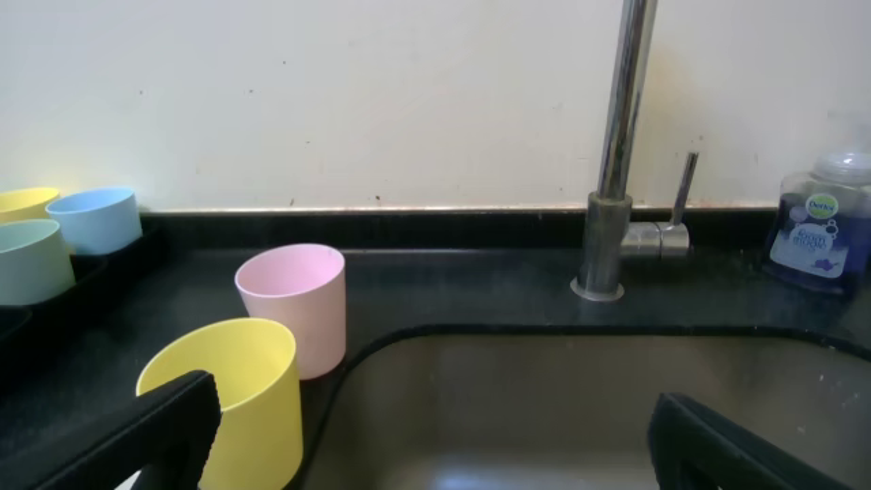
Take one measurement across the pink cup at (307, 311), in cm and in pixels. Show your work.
Physical span ≈ 6.7 cm
Edges: (248, 311), (344, 311)
Apparent span = 344 - 248 = 96 px
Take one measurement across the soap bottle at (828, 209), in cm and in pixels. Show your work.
Physical span ≈ 13.1 cm
Edges: (808, 287), (843, 152)
Apparent span = √((843 - 808)² + (287 - 152)²) = 139 px
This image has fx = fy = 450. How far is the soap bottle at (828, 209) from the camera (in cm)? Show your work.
Depth = focal length × physical span / apparent span = 450 × 13.1 / 139 = 42.4 cm
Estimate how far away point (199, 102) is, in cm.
49.0
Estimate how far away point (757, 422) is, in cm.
33.1
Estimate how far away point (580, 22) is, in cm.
44.4
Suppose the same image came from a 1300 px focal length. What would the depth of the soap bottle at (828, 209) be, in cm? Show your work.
Depth = focal length × physical span / apparent span = 1300 × 13.1 / 139 = 122.5 cm
